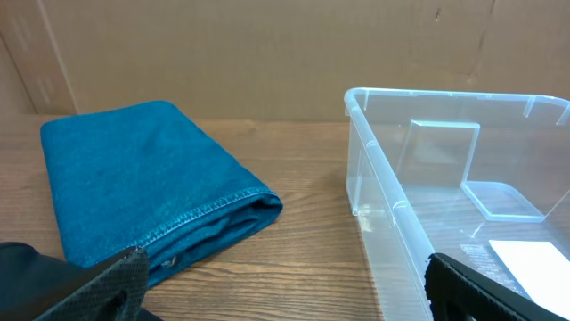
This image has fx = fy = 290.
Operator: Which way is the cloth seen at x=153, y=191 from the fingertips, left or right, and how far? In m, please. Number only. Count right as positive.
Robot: -0.141
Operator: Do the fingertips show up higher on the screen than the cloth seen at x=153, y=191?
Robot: no
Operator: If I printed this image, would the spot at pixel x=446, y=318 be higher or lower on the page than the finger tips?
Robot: lower
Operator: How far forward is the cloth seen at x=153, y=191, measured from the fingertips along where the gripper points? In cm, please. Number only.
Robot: 19.1
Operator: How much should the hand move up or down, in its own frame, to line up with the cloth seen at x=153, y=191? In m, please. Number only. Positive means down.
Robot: 0.092
